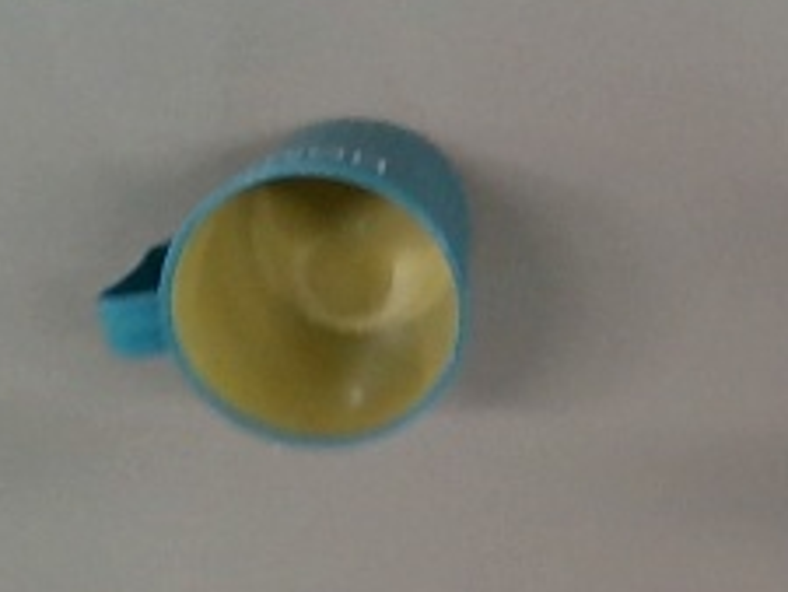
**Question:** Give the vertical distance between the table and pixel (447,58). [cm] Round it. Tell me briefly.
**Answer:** Its height is 0 cm.

